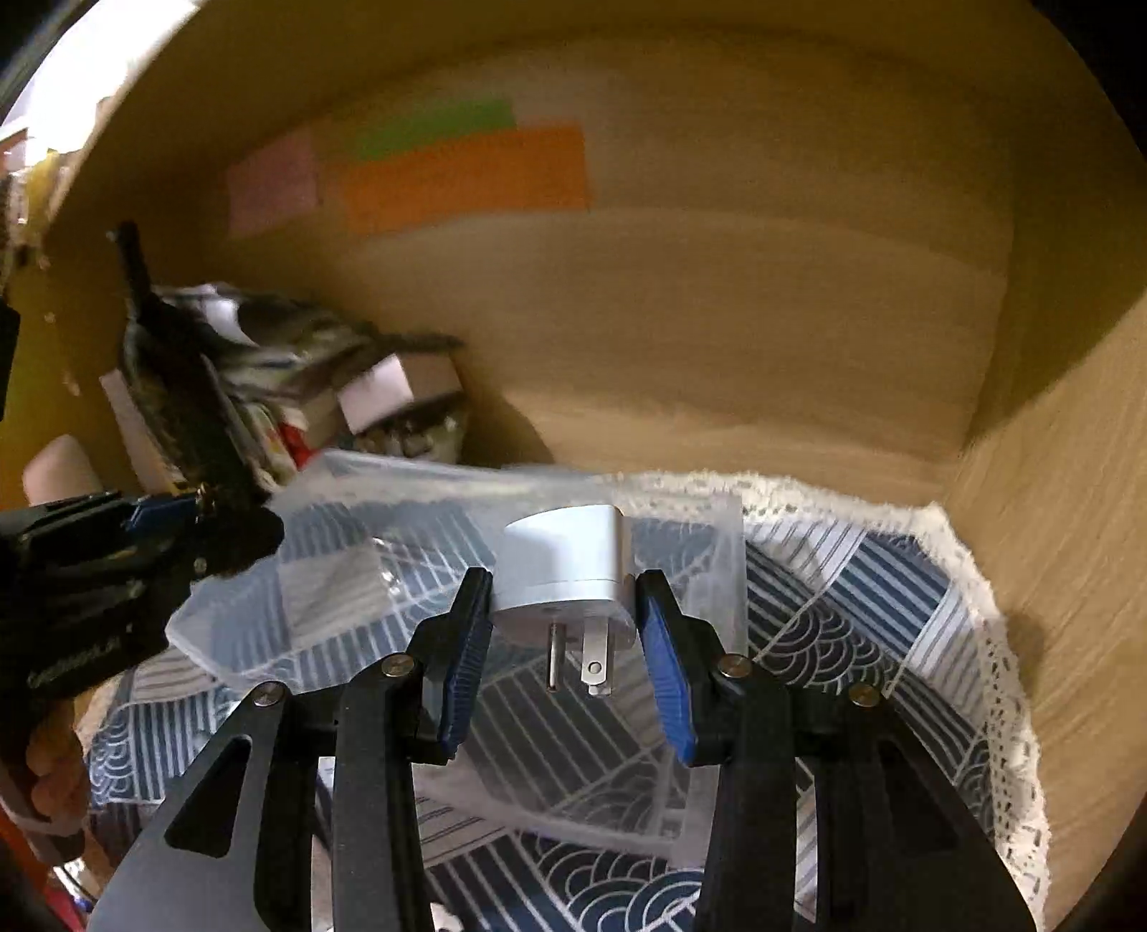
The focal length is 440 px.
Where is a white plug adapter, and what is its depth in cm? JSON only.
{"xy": [563, 577], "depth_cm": 10.4}
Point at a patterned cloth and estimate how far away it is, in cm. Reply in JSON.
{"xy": [846, 603], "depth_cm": 22.2}
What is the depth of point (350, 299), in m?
0.346
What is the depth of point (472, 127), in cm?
23.4
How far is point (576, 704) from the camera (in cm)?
19.7
